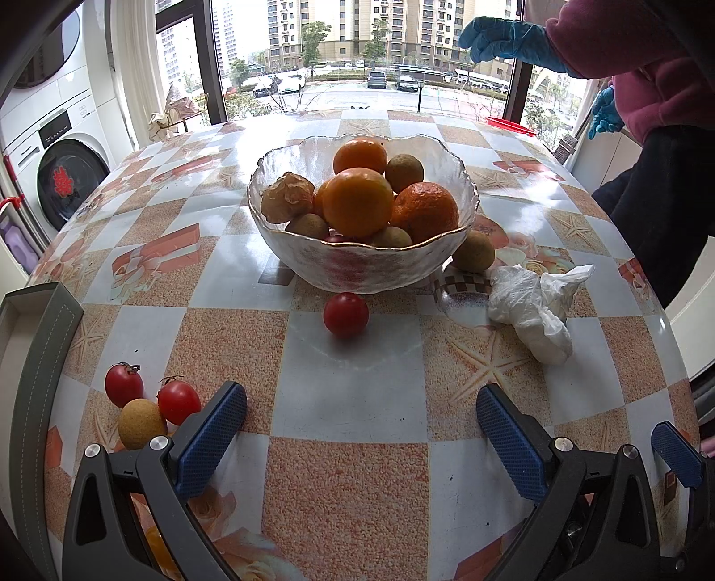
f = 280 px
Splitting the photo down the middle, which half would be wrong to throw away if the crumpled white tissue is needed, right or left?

Right.

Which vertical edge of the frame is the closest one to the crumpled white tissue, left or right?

Right.

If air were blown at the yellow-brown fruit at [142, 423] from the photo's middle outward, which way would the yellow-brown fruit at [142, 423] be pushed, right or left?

Left.

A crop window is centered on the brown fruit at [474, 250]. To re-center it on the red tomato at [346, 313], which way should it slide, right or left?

Left.

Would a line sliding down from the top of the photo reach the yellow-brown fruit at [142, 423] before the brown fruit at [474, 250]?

No.

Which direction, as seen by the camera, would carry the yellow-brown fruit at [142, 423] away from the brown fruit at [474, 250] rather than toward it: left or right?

Left.

